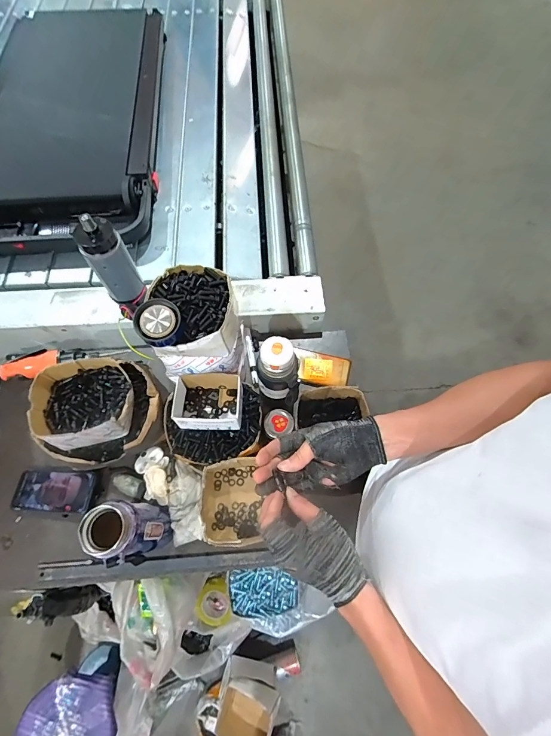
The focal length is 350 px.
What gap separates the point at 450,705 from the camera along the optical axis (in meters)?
0.31

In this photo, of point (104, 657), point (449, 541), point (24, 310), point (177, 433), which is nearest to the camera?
point (449, 541)

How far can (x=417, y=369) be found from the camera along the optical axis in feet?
5.07

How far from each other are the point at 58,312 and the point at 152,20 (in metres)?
1.21

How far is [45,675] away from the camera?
1129 millimetres

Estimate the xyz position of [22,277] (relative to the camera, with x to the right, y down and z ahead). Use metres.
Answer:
(-0.601, -0.215, 0.821)

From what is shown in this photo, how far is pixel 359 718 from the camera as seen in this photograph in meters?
1.04

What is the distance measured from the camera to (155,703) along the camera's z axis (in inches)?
40.07

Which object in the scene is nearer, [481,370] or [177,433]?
[177,433]

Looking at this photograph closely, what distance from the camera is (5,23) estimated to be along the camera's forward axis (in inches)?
50.53

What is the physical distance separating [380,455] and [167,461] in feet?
1.48

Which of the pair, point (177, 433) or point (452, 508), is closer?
point (452, 508)

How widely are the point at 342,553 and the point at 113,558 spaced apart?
0.32 m

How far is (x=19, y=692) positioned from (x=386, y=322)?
1947mm

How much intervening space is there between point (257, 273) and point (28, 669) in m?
1.46

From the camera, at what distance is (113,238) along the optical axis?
24.44 inches

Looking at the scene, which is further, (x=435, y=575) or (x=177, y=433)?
(x=177, y=433)

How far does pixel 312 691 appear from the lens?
1071mm

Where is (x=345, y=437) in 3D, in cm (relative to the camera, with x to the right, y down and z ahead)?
(8.8, 8.6, 43.2)

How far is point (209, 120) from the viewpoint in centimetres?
109.2

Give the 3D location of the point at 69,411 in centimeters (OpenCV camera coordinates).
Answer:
(-39.4, 8.3, 65.9)

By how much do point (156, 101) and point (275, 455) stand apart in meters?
1.16

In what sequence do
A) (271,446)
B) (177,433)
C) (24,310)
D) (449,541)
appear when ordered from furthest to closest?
(24,310) > (177,433) > (271,446) > (449,541)
